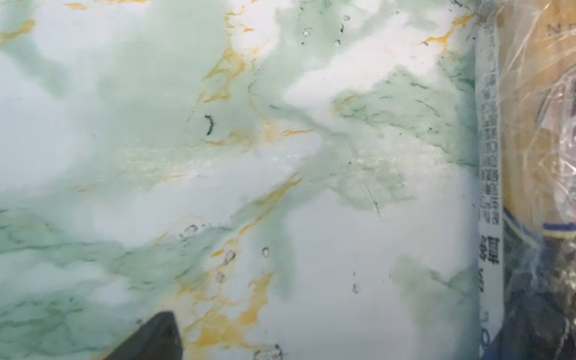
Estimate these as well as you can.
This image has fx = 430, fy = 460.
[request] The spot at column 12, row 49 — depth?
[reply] ~149 mm
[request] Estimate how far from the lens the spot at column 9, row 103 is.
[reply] ~149 mm
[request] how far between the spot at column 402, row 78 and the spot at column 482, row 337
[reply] ~79 mm
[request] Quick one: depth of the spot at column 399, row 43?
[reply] ~138 mm
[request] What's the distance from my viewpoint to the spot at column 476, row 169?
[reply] ~137 mm
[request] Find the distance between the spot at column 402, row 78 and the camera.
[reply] ~138 mm
